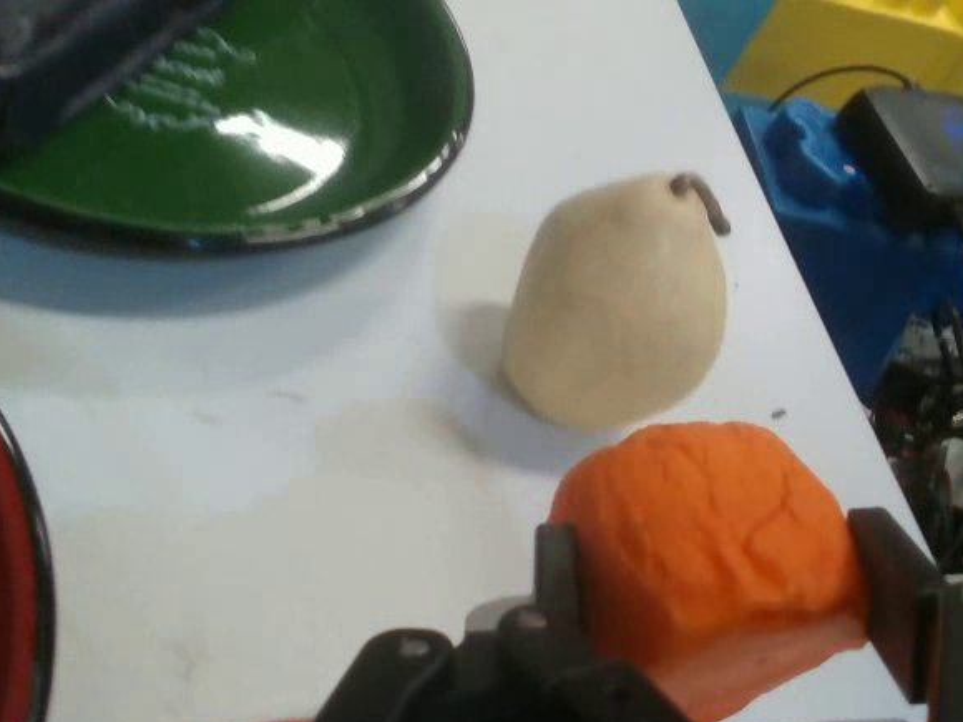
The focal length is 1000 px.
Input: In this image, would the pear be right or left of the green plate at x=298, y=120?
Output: right
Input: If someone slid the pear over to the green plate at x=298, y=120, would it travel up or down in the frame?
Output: up
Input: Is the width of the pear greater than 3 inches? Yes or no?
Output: no
